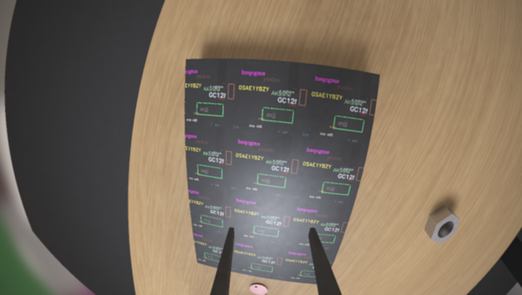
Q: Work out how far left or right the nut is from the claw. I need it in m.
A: right by 0.190 metres
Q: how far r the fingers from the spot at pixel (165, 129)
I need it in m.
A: 0.157 metres
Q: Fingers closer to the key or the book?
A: the book
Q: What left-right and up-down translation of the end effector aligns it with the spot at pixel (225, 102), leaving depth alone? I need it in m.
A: left by 0.035 metres, then up by 0.063 metres
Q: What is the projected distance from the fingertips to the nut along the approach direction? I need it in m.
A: 0.025 metres
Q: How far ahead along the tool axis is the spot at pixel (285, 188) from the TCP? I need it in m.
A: 0.053 metres
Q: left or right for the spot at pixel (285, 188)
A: right
